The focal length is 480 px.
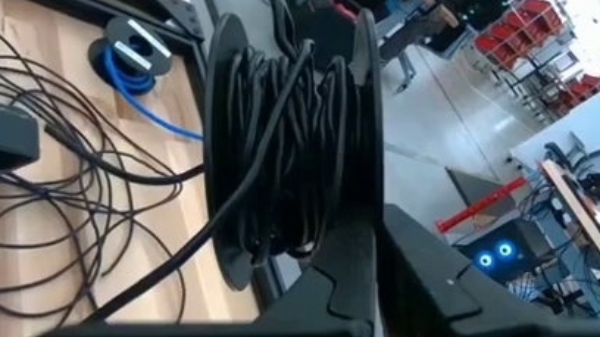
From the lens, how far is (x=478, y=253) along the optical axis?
257.9 cm

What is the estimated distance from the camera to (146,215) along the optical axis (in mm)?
388

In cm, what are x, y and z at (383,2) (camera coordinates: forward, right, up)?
(311.5, 56.3, 112.4)

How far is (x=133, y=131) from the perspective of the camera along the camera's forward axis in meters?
0.427

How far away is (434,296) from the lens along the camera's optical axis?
63 millimetres

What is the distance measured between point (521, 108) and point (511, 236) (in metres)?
3.209

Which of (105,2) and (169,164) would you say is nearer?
(169,164)

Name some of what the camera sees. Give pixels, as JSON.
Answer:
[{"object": "coil", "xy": [283, 134]}]

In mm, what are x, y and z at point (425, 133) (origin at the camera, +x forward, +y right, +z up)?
(3802, 1027, 291)

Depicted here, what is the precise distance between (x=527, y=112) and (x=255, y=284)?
5443 mm

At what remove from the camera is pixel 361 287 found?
66mm

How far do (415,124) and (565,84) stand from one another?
2.226 metres

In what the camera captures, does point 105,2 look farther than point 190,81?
No

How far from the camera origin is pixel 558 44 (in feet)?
15.718

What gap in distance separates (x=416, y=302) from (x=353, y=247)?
0.045 feet

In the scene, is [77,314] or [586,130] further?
[586,130]

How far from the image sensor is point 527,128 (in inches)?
200.80

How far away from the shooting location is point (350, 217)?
0.094m
